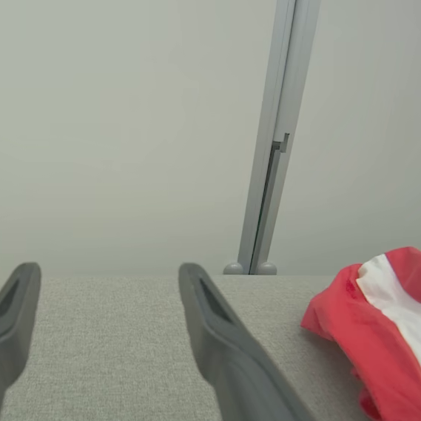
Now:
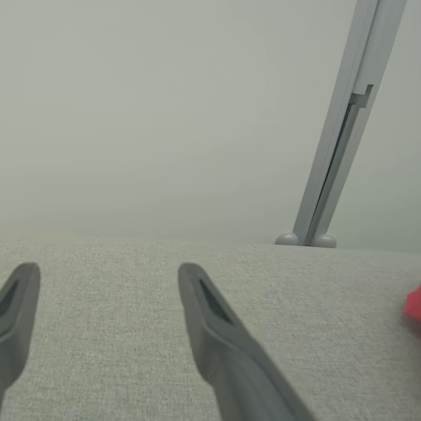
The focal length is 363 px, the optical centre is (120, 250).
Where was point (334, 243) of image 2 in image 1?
[274, 270]
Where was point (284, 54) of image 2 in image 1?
[212, 111]
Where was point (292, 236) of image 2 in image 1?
[237, 265]
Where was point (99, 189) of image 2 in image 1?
[61, 232]
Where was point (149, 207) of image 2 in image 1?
[108, 246]
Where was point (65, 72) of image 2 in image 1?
[25, 132]
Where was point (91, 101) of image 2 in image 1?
[49, 156]
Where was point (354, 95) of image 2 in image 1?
[275, 143]
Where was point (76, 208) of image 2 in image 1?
[41, 250]
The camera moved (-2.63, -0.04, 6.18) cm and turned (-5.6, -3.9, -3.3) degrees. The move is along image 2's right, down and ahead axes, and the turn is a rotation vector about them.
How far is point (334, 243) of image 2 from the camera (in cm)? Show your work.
Match in image 1: (274, 270)
Lens distortion: small
Without the rotation = (274, 270) rotated by (5.6, 3.9, 3.3) degrees = (303, 244)
Disparity in x = 303 - 334 = -31 px
Pixels from centre = 303 - 120 = 183 px
Depth = (focal length × move right - pixels from centre × move ahead) / disparity = (363 × (-2.63) - 183 × 6.18) / (-31) = (-954.69 - 1130.94) / (-31) = -2085.63 / (-31) = 67.3 cm
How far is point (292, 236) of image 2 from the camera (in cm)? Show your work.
Match in image 1: (237, 265)
Lens distortion: small
Without the rotation = (237, 265) rotated by (5.6, 3.9, 3.3) degrees = (265, 237)
Disparity in x = 265 - 292 = -27 px
Pixels from centre = 265 - 120 = 145 px
Depth = (focal length × move right - pixels from centre × move ahead) / disparity = (363 × (-2.63) - 145 × 6.18) / (-27) = (-954.69 - 896.1) / (-27) = -1850.79 / (-27) = 68.5 cm
